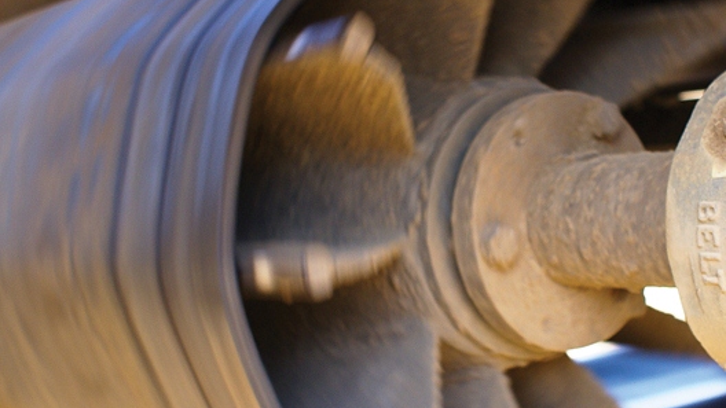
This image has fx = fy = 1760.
The steel shaft at (602,221) is approximately 82 mm in width.
From where the picture was taken, the steel shaft at (602,221) is about 1082 mm away.
